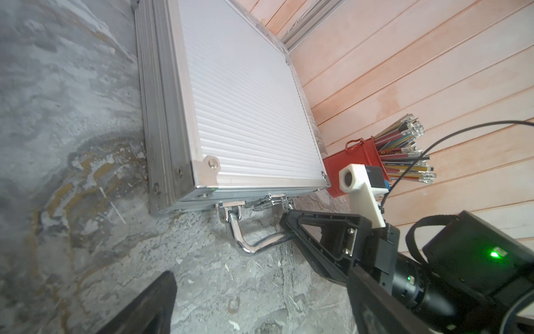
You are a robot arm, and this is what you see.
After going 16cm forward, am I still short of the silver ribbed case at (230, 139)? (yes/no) No.
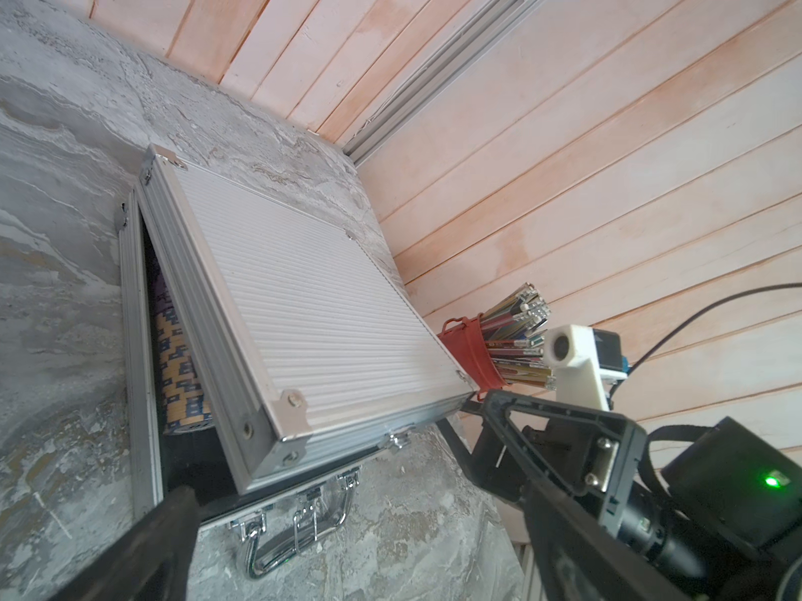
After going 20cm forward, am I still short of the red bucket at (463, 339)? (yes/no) Yes.
